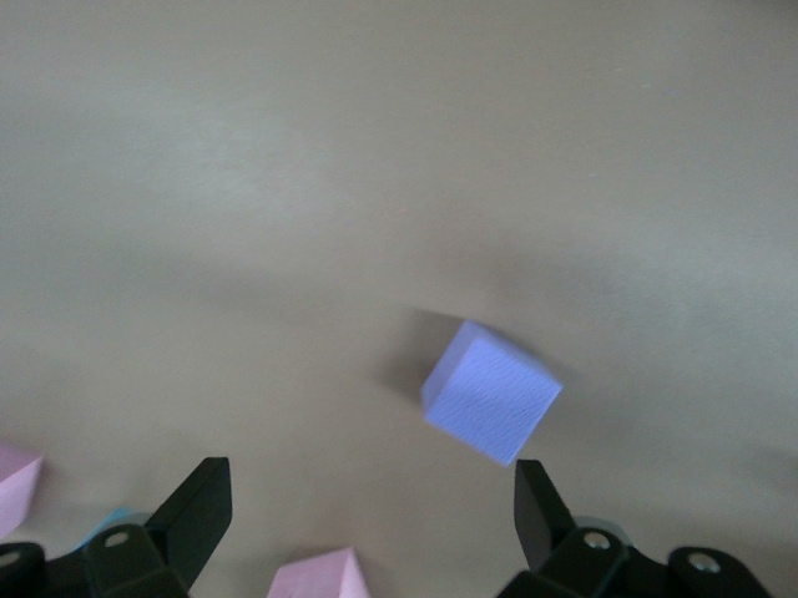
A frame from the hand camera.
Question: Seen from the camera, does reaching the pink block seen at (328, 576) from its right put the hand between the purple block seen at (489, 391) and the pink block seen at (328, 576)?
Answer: yes

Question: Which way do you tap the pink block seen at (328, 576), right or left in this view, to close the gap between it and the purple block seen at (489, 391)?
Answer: right

